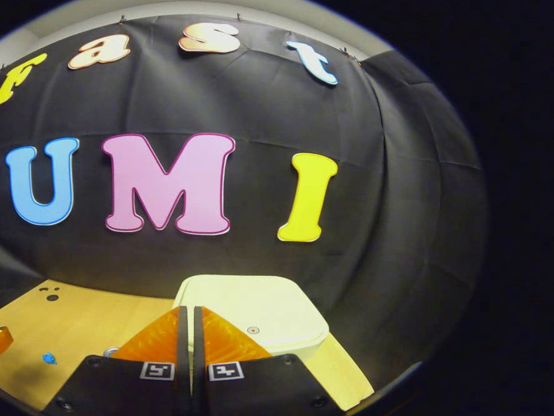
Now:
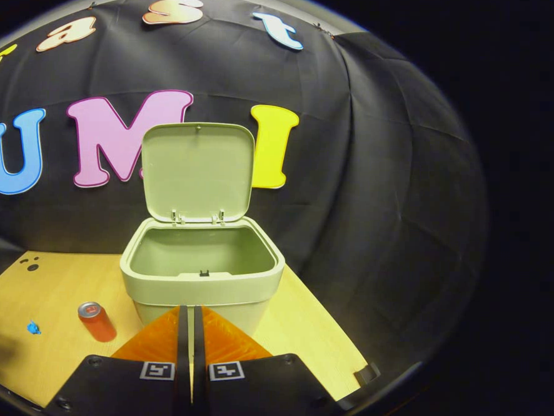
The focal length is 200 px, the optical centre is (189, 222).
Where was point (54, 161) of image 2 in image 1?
[86, 199]
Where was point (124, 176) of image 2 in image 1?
[159, 225]
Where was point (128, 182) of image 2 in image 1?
[163, 231]
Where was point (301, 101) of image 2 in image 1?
[339, 145]
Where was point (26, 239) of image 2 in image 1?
[48, 269]
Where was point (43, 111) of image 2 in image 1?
[76, 142]
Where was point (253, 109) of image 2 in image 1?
[294, 158]
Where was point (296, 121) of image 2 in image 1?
[334, 170]
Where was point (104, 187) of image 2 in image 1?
[137, 234]
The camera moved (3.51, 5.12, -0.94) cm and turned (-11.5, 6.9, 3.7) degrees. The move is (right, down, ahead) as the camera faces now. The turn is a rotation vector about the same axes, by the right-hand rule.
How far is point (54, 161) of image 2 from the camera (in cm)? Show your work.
Same point in image 1: (86, 199)
Lens distortion: too large to triangulate
Depth ≈ 47.9 cm
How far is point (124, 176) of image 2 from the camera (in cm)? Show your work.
Same point in image 1: (159, 225)
Lens distortion: too large to triangulate
Depth ≈ 54.0 cm
